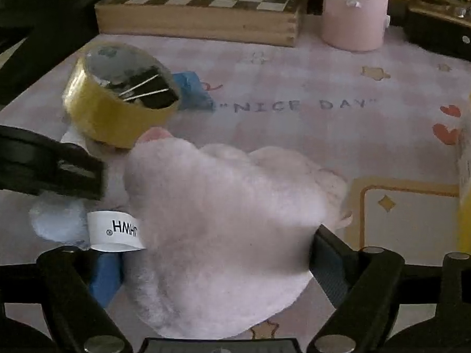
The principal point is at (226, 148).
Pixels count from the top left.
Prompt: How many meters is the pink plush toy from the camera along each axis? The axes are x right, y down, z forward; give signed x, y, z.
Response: 0.003, 0.026, 0.115

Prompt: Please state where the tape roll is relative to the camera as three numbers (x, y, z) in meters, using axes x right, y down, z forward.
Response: -0.071, -0.027, 0.275

